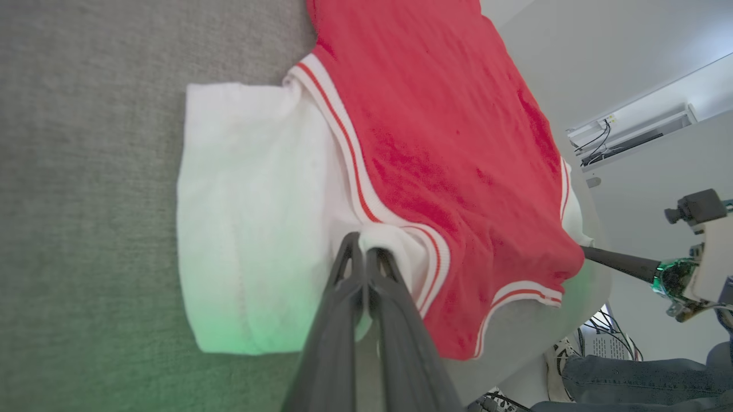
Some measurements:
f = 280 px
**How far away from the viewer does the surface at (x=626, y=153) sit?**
1458 millimeters.

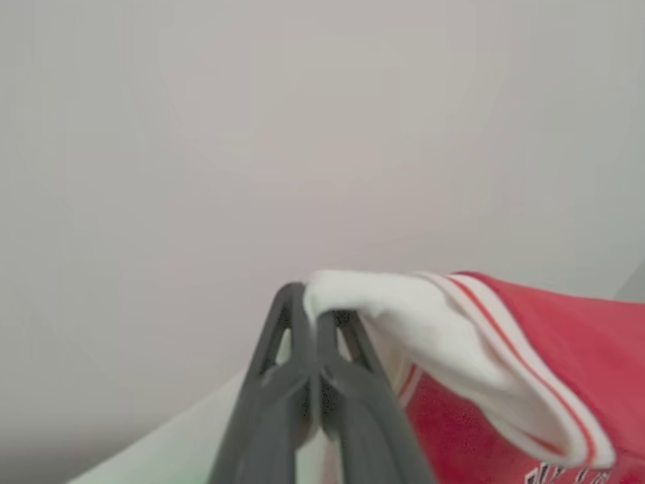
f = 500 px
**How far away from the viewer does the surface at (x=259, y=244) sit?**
364 millimeters.

